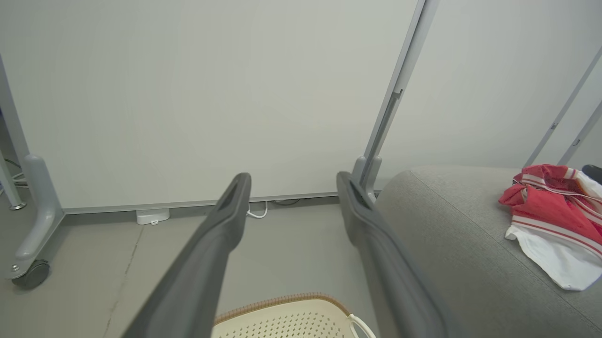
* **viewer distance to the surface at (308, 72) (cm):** 64
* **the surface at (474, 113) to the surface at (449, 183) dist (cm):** 59
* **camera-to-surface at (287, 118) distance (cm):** 69
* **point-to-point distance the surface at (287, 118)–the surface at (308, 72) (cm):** 14
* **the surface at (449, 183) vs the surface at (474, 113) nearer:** surface at (449, 183)
